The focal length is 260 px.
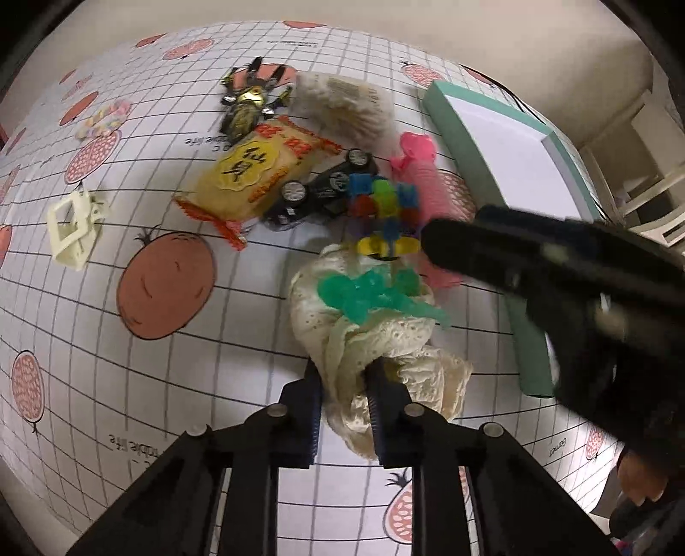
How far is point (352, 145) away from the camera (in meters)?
0.198

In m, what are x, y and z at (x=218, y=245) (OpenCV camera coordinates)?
(-0.081, -0.033, 0.160)

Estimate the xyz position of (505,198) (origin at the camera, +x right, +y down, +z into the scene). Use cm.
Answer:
(17.3, -10.1, 22.5)

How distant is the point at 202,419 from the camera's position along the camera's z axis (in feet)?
0.432

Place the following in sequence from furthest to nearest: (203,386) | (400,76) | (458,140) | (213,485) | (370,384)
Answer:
(400,76) → (458,140) → (203,386) → (370,384) → (213,485)

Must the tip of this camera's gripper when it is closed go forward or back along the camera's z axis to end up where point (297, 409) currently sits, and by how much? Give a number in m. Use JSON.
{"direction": "back", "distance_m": 0.049}

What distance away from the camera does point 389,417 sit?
0.078 metres

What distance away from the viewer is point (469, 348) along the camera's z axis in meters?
0.177

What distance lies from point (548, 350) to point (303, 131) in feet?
0.820

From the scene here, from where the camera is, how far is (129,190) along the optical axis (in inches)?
6.12

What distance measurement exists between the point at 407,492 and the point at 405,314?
0.134m

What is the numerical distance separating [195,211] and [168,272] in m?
0.045

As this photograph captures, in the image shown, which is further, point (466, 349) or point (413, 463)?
point (466, 349)

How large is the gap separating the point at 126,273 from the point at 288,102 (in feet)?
0.681

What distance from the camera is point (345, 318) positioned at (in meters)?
0.112

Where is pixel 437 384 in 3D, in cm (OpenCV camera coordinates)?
(4.6, 4.3, 11.4)

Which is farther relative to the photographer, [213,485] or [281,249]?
[281,249]

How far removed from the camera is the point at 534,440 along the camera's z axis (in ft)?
0.556

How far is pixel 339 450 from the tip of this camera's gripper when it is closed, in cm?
6.3

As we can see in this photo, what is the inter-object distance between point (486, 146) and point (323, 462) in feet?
1.154

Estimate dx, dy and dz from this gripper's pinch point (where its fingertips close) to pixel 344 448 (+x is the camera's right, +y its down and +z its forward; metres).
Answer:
(0.002, 0.062, 0.013)

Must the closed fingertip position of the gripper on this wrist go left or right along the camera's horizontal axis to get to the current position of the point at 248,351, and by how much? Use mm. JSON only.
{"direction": "left", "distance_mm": 55}

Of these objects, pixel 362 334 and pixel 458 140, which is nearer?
pixel 362 334

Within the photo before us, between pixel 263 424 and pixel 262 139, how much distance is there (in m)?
0.177

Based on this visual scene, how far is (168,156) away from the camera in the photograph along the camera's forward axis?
0.169m

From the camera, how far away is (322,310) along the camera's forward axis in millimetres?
122

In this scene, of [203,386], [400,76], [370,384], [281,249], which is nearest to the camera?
[370,384]
